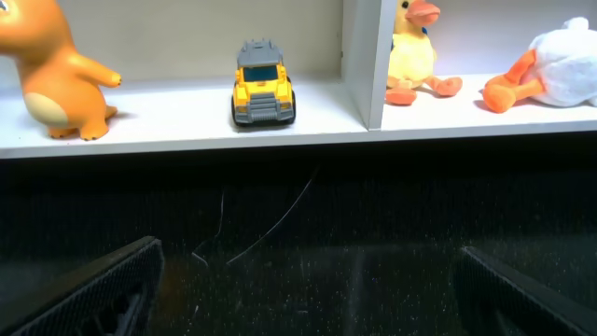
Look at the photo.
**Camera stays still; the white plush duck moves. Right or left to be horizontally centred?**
left

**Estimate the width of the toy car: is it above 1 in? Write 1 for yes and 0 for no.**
1

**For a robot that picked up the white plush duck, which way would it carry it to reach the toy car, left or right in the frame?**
left

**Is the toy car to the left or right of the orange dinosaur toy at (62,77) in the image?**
right

